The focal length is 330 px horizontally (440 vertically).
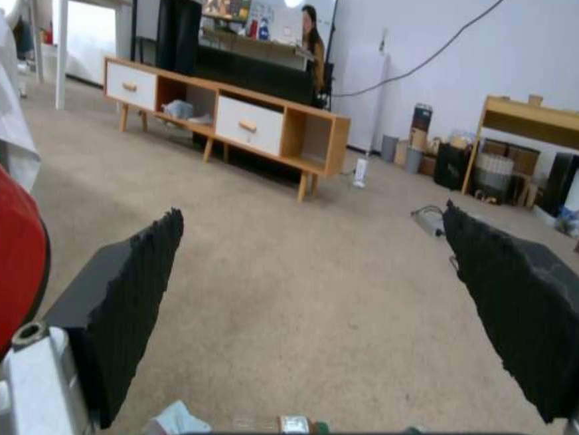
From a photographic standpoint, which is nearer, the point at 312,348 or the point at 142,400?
the point at 142,400

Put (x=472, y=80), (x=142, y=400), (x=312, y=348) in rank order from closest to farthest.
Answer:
(x=142, y=400) → (x=312, y=348) → (x=472, y=80)

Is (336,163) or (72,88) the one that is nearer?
(336,163)

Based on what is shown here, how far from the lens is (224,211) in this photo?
1.436 metres

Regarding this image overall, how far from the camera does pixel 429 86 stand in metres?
4.131

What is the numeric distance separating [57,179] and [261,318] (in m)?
1.054

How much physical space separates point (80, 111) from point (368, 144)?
3269mm

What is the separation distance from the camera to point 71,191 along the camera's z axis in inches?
49.12

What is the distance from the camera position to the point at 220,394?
613 millimetres

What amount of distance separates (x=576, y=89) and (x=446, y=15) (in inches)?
61.17

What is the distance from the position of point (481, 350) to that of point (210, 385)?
0.782 meters

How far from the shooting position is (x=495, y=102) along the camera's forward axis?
302.5 cm

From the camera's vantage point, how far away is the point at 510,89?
382.9 centimetres

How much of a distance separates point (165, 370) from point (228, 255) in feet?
1.568

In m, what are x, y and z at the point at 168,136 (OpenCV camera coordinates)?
(-0.929, -0.470, 2.484)

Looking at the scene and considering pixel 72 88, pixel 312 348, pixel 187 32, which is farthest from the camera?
pixel 72 88

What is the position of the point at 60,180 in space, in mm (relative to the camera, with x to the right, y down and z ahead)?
(-940, -113, 1313)

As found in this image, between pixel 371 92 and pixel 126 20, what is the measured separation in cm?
303.7

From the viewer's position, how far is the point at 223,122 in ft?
6.419

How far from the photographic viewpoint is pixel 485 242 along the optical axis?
102 millimetres

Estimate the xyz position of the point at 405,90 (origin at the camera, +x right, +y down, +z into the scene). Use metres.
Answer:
(1.519, -1.250, 4.235)

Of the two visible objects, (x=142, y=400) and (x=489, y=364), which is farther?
(x=489, y=364)

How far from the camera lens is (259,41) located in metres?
3.164
